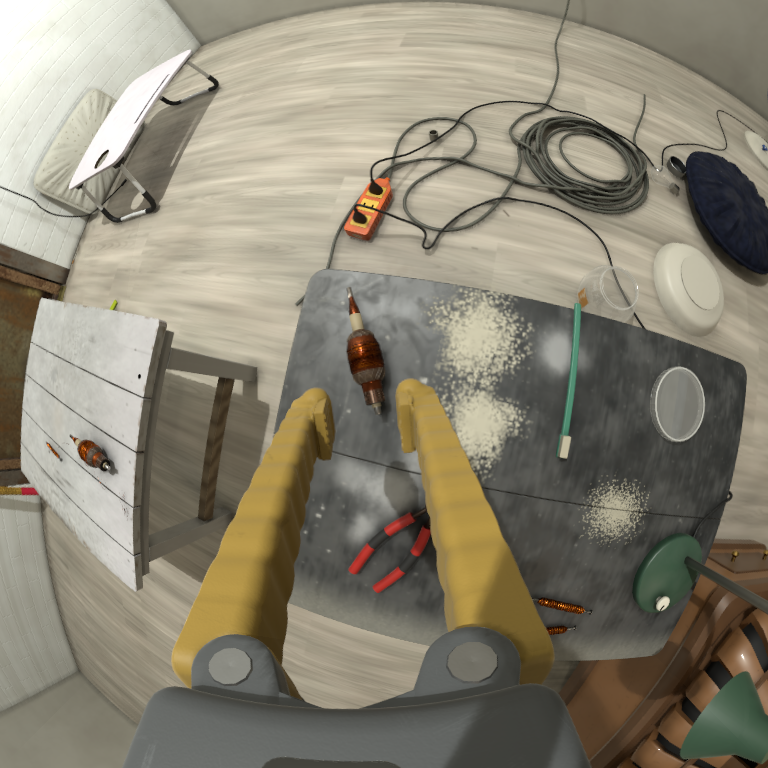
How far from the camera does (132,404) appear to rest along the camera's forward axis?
15.98 inches

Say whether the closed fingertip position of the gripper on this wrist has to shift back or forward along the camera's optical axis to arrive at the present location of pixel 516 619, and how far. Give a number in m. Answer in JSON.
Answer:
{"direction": "back", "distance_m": 0.178}

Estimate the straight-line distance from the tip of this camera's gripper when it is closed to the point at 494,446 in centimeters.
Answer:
19.6

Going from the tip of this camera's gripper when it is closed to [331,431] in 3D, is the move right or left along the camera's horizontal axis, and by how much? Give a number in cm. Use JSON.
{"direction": "left", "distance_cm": 2.2}

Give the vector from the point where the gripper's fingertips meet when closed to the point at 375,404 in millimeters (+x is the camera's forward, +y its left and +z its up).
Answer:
(133, -4, -1)

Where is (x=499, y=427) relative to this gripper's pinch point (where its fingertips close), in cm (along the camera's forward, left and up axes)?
(12.9, -14.4, -2.8)

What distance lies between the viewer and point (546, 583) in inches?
13.15

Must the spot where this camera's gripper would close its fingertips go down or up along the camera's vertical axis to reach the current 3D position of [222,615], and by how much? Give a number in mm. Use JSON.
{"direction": "down", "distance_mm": 33}

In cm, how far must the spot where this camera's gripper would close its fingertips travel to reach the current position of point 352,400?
16.4

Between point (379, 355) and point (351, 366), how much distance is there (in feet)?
0.108

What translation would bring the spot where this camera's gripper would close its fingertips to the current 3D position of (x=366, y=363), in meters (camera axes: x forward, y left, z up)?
(0.123, 0.005, 0.043)

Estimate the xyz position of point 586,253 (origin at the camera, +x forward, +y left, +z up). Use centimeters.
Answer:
(62.3, -45.9, 29.6)

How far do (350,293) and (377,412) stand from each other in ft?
0.467

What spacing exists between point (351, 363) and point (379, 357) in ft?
0.103

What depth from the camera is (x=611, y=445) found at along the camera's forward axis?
33.4cm

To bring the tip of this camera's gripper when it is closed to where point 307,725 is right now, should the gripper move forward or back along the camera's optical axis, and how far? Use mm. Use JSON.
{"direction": "back", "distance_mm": 204}

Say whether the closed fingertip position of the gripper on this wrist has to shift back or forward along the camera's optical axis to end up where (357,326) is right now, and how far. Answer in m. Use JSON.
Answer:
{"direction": "forward", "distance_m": 0.141}

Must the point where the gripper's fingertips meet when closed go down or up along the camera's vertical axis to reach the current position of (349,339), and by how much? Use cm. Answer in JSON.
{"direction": "up", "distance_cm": 7.0}

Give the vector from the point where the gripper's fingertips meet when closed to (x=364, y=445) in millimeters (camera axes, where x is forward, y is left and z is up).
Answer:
(156, 10, -51)

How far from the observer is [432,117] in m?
0.714
